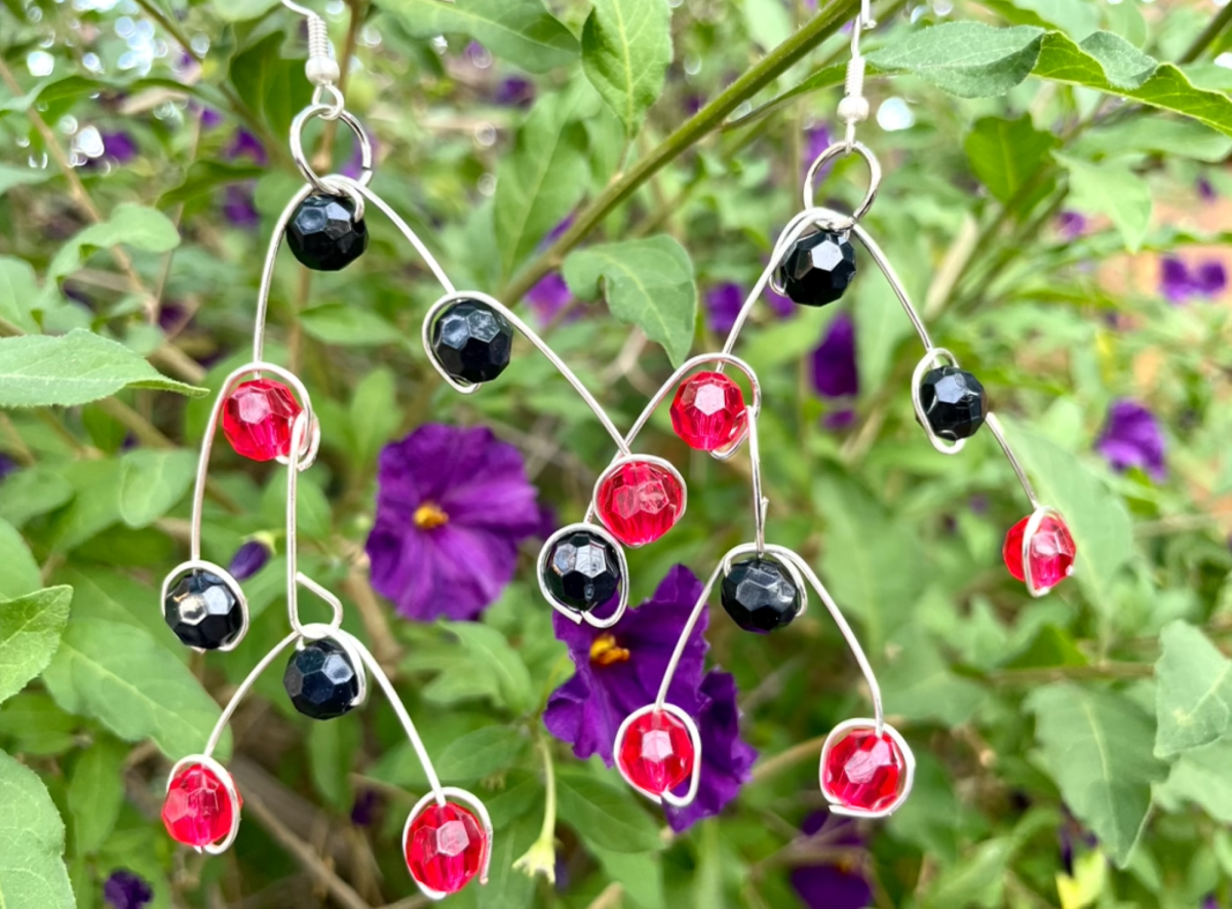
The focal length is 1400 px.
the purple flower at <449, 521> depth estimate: 20.4 cm.
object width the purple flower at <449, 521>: 2.2 cm.
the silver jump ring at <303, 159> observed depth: 13.6 cm.
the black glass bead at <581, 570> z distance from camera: 12.9 cm.
